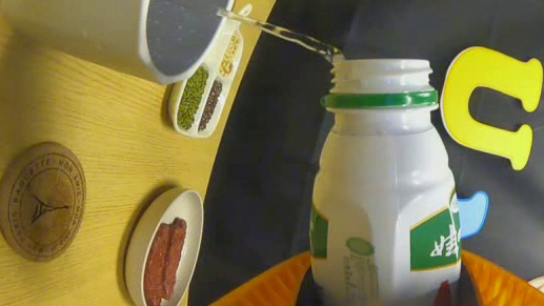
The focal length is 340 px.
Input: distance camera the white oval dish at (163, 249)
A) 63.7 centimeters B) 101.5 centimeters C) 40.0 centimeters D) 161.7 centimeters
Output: C
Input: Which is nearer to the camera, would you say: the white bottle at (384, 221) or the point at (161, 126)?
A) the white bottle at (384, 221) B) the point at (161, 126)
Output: A
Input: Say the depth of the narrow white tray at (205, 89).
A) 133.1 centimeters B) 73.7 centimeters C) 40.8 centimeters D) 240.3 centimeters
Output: C
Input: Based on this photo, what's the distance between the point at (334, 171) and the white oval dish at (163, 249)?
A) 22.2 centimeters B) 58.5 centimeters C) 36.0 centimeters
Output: C
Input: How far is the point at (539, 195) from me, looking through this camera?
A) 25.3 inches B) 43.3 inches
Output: A
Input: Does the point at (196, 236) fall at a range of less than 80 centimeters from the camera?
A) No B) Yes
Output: B
